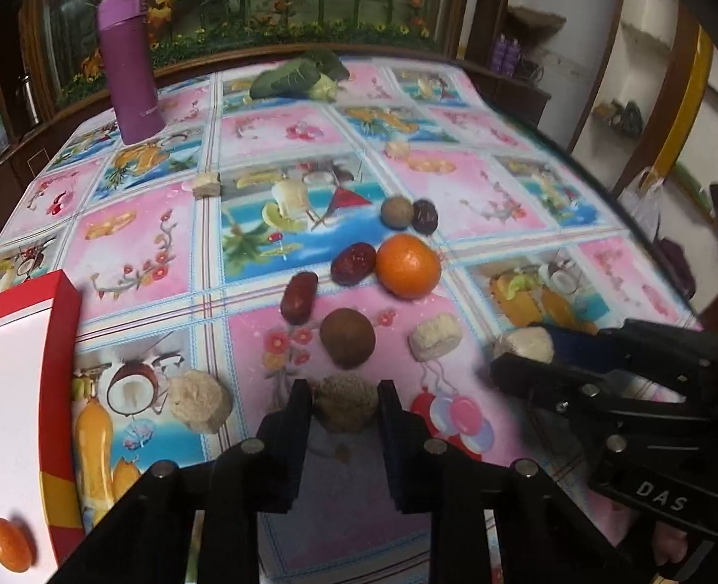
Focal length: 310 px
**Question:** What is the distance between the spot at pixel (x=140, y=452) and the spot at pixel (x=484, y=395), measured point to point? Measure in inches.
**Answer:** 6.7

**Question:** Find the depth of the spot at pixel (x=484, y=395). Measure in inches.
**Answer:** 5.4

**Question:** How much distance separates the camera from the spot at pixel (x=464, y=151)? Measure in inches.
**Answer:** 12.1

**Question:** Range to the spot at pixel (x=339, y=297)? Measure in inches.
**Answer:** 6.5

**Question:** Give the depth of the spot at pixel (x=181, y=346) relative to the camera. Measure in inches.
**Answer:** 5.3

